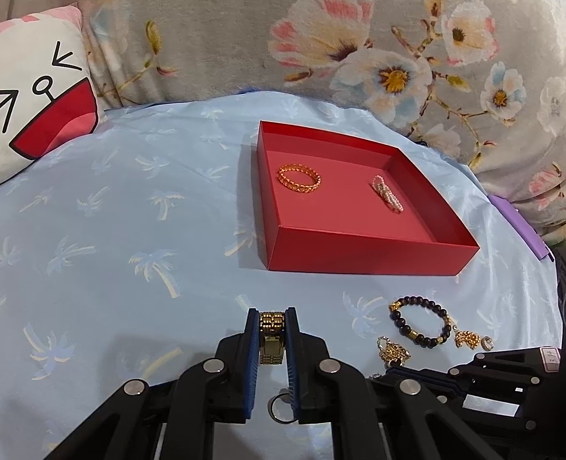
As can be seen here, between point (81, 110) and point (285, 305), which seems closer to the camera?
point (285, 305)

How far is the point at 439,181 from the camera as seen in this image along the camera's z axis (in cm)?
44.3

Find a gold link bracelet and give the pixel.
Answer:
(272, 337)

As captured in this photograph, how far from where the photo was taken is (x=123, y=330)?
0.143m

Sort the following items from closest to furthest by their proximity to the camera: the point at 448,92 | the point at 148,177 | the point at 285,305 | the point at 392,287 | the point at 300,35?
1. the point at 285,305
2. the point at 392,287
3. the point at 148,177
4. the point at 300,35
5. the point at 448,92

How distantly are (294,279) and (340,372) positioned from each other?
0.144 meters

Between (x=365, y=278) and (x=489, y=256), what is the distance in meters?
0.276

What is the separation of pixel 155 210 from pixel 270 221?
122 millimetres

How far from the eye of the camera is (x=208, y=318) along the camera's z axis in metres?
0.169

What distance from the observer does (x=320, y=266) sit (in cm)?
22.1

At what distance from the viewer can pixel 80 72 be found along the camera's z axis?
0.288m

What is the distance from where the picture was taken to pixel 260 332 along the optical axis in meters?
0.110

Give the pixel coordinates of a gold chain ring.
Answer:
[299,178]

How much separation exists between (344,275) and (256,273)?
0.081 m

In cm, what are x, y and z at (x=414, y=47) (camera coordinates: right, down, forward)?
(26.1, -36.4, 37.3)

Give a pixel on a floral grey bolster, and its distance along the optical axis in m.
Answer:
(399,48), 0.384 m

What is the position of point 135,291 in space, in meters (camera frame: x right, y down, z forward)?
(-0.110, 0.045, 0.169)

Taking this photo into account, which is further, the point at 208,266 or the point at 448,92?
the point at 448,92

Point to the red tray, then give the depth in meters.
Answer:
(365, 261), 0.224 meters

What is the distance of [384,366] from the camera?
0.166 meters

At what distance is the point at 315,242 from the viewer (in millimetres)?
201

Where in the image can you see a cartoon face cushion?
[12,112]
